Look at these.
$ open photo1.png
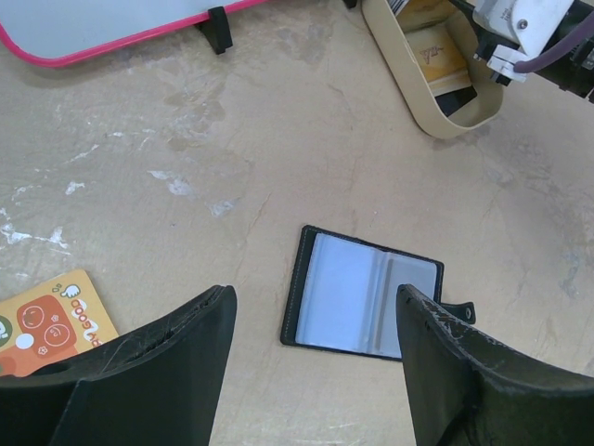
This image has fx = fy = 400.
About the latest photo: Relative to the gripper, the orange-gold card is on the left.
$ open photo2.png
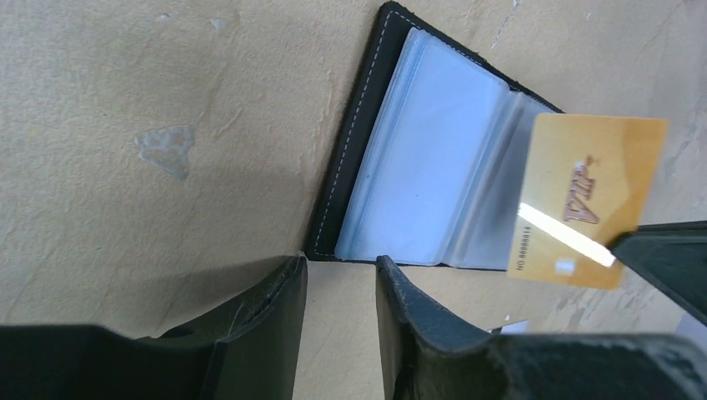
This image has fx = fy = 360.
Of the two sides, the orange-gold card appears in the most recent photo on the right.
